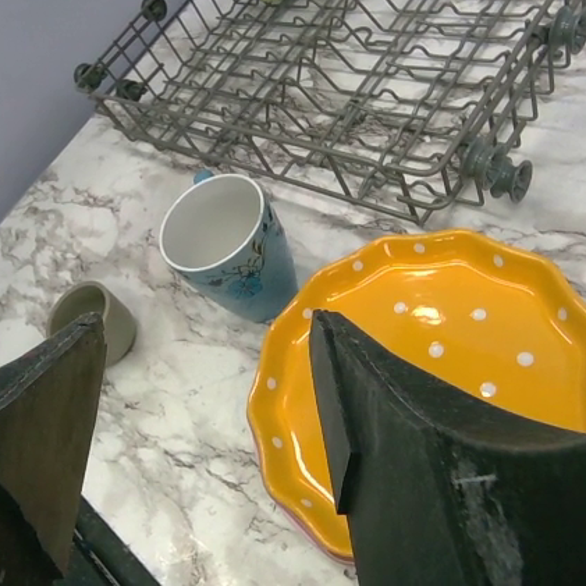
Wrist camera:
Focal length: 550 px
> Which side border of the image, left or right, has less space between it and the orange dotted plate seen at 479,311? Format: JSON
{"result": "right"}
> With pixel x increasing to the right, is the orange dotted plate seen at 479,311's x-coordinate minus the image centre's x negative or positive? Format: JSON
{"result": "positive"}
